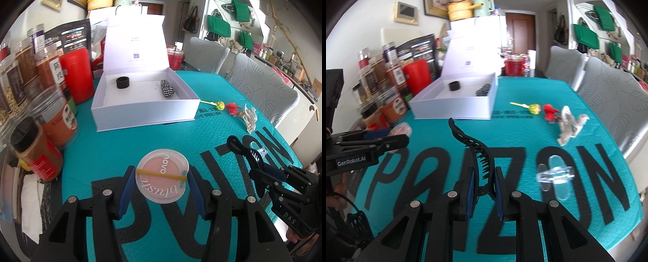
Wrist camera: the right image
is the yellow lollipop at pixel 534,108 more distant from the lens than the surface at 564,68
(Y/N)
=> N
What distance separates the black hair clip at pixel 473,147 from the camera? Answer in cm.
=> Its depth is about 12.9 cm.
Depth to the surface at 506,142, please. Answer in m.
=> It's about 0.231 m away.
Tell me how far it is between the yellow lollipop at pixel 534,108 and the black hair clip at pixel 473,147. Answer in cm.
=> Roughly 21.5 cm in a straight line.
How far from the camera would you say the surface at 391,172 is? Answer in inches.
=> Maybe 7.5 in.
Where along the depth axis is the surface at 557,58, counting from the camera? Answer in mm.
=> 710 mm or so.
